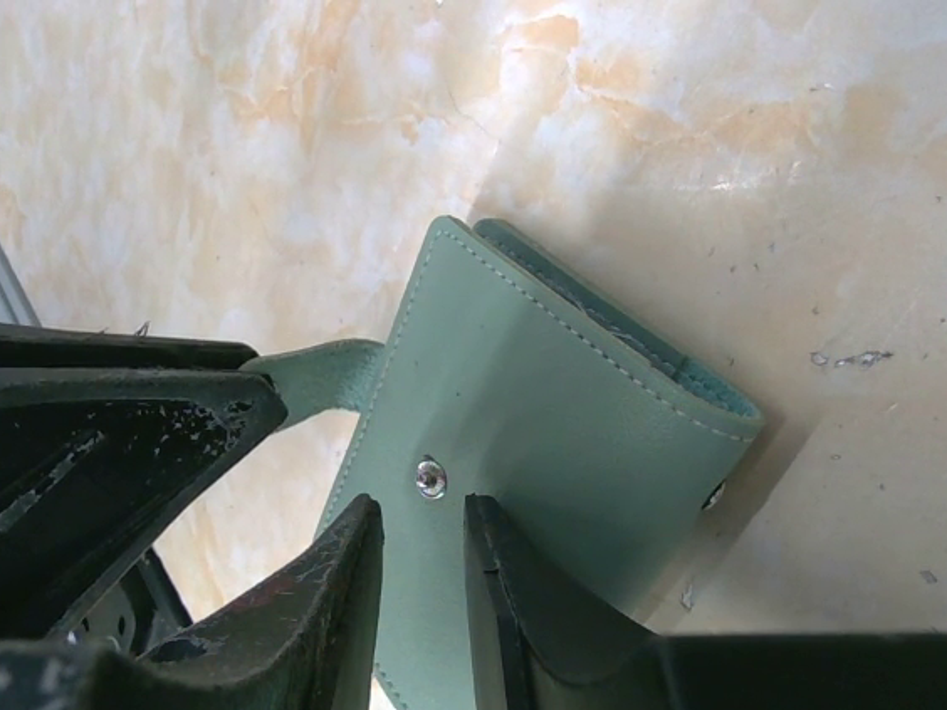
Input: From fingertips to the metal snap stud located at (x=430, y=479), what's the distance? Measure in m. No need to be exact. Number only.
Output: 0.01
